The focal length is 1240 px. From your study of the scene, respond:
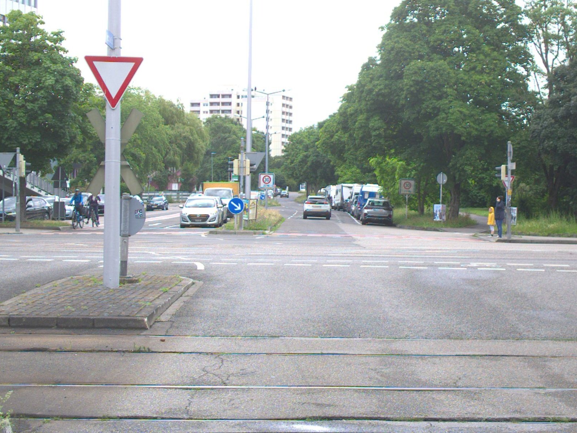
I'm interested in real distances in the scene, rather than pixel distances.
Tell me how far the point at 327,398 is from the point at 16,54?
4498cm

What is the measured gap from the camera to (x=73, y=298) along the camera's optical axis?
1575 centimetres

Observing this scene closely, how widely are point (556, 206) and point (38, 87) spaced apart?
32477 millimetres

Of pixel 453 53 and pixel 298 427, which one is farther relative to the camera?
pixel 453 53

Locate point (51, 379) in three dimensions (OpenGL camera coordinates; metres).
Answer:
(-1.93, -1.32, -10.06)

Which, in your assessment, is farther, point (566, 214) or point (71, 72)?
point (566, 214)

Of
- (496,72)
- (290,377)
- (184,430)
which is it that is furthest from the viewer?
(496,72)

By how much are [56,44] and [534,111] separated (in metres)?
26.3

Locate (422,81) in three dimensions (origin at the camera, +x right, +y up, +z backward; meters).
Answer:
(7.02, 6.98, -64.53)

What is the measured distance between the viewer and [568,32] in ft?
222

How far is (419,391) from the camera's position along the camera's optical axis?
387 inches

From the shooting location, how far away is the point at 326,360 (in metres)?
11.5

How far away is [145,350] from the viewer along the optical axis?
1181 cm

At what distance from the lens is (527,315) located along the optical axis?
15.2m

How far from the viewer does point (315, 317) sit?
48.4 feet

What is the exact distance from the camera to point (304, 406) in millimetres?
9012

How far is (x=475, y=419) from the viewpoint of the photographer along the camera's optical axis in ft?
28.2

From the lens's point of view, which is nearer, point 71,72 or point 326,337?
point 326,337

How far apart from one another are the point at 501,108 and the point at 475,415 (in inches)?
2283

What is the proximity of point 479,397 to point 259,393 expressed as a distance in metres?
1.69

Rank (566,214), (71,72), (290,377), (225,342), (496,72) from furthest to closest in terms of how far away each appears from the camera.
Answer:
(496,72)
(566,214)
(71,72)
(225,342)
(290,377)

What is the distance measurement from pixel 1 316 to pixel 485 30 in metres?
54.8

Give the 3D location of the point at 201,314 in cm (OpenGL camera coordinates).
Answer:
(-106, -118, -1505)
